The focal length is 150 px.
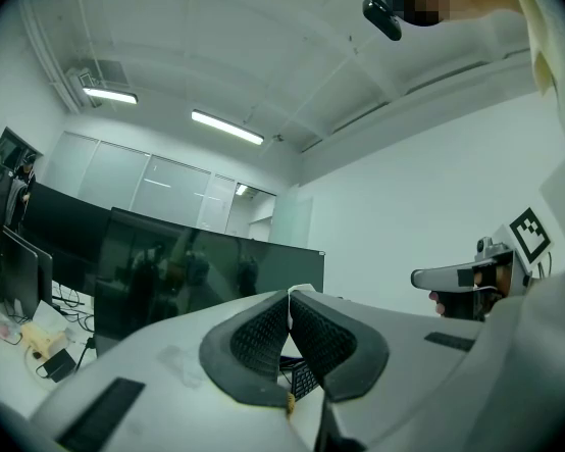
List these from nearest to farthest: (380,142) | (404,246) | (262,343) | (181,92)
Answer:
(262,343) < (404,246) < (380,142) < (181,92)

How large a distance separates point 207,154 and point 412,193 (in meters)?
3.059

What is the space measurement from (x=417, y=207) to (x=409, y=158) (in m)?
0.557

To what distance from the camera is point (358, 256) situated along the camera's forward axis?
61.77 inches

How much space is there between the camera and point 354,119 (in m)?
2.083

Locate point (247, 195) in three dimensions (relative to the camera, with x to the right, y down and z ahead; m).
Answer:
(-0.728, -0.629, 3.082)

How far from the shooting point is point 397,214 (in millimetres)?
1283

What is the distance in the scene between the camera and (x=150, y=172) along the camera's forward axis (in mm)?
1984

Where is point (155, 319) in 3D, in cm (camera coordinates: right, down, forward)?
(-26.5, 20.2, 24.3)

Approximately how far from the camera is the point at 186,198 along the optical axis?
2.291 m

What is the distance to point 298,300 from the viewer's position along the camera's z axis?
3.96 inches

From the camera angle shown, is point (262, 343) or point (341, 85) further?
point (341, 85)

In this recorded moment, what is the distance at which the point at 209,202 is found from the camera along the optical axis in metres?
2.486

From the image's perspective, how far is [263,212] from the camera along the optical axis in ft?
10.725

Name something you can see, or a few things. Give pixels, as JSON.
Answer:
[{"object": "tissue", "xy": [299, 287]}]

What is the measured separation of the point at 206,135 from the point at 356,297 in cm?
342.3

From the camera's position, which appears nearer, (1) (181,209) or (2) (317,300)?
(2) (317,300)

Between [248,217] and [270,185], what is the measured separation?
0.818 metres
